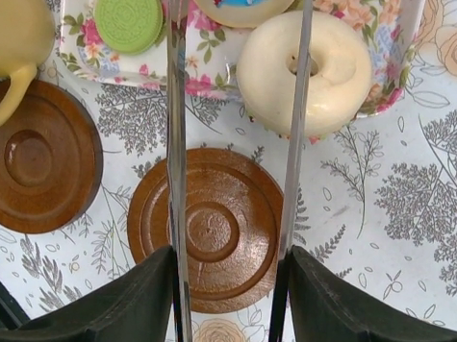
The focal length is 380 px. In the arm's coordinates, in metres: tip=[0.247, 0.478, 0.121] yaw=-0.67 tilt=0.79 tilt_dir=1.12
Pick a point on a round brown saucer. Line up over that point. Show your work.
Round brown saucer: at (34, 170)
Spot straight below the gripper: (262, 222)
Error right in the image ~ -0.165 m
Error up in the image ~ 0.031 m
Image right, in the arm's axes = (cos(yaw), sin(yaw)) = (cos(-0.67), sin(-0.67)) = (0.784, -0.621)
Image up, in the arm's axes = (-sin(yaw), cos(yaw)) = (0.621, 0.784)
Move = error right * image right + error up * image up = -0.165 * (0.784, -0.621) + 0.031 * (0.621, 0.784) = (-0.110, 0.127) m
New position = tip + move = (0.247, 0.478) + (-0.110, 0.127) = (0.137, 0.605) m
Length of the move = sqrt((-0.110)**2 + 0.127**2) = 0.168 m
Lined up to begin with (within 0.02 m)? 0.168 >= 0.02, so no
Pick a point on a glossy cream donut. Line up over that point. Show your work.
Glossy cream donut: at (342, 71)
Spot straight below the gripper: (262, 222)
Error right in the image ~ 0.043 m
Error up in the image ~ 0.080 m
Image right, in the arm's axes = (cos(yaw), sin(yaw)) = (cos(-0.67), sin(-0.67)) = (0.784, -0.621)
Image up, in the arm's axes = (-sin(yaw), cos(yaw)) = (0.621, 0.784)
Move = error right * image right + error up * image up = 0.043 * (0.784, -0.621) + 0.080 * (0.621, 0.784) = (0.083, 0.036) m
New position = tip + move = (0.247, 0.478) + (0.083, 0.036) = (0.330, 0.514) m
Length of the move = sqrt(0.083**2 + 0.036**2) = 0.090 m
Lined up to begin with (within 0.02 m)? 0.090 >= 0.02, so no
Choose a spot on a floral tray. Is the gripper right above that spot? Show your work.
Floral tray: at (380, 4)
Spot straight below the gripper: (262, 222)
Error right in the image ~ 0.066 m
Error up in the image ~ 0.126 m
Image right, in the arm's axes = (cos(yaw), sin(yaw)) = (cos(-0.67), sin(-0.67)) = (0.784, -0.621)
Image up, in the arm's axes = (-sin(yaw), cos(yaw)) = (0.621, 0.784)
Move = error right * image right + error up * image up = 0.066 * (0.784, -0.621) + 0.126 * (0.621, 0.784) = (0.130, 0.058) m
New position = tip + move = (0.247, 0.478) + (0.130, 0.058) = (0.377, 0.536) m
Length of the move = sqrt(0.130**2 + 0.058**2) = 0.142 m
Lined up (within 0.02 m)? 0.142 >= 0.02, so no
